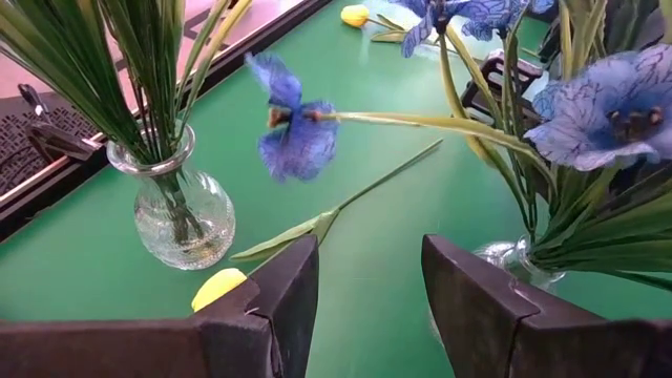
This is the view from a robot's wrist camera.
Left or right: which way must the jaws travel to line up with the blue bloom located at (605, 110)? right
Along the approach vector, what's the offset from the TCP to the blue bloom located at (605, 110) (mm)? 25 mm
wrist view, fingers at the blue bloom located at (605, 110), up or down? up
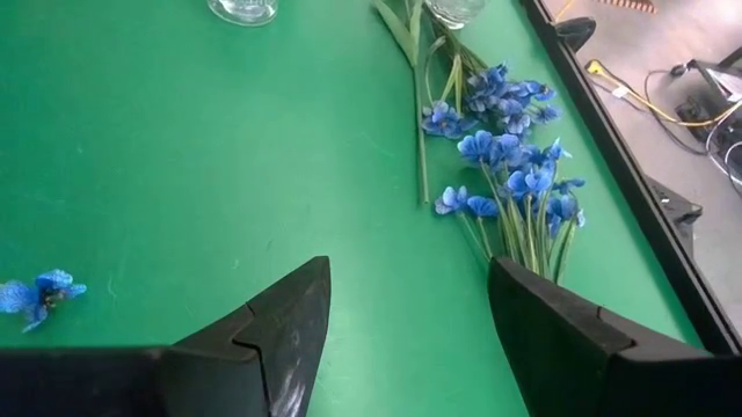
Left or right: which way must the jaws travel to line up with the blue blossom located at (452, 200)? right
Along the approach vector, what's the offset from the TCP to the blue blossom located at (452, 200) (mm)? 200 mm
